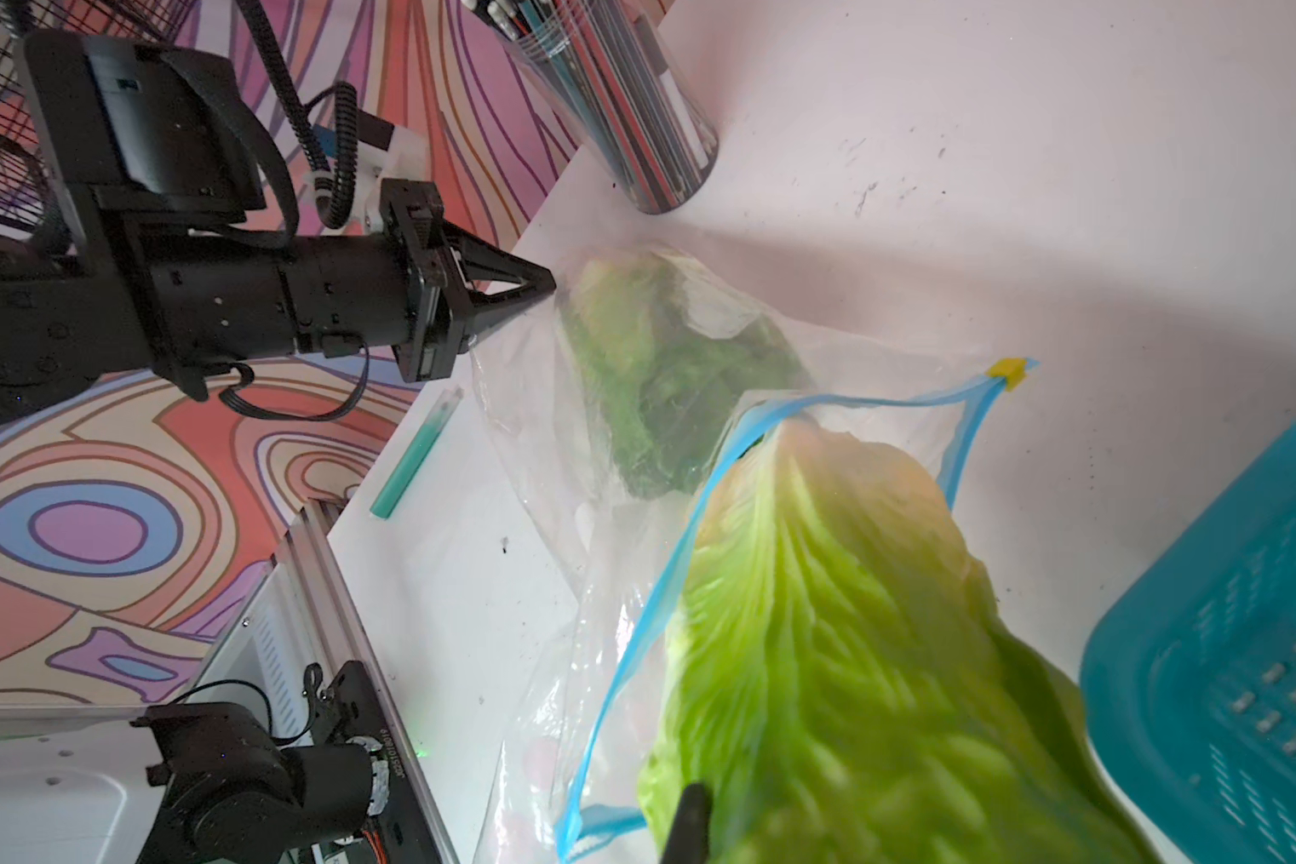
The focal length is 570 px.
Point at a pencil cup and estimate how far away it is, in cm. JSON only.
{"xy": [589, 53], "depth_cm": 35.7}
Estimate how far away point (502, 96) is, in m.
0.54
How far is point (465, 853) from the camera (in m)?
0.39
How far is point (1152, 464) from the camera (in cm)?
25.8
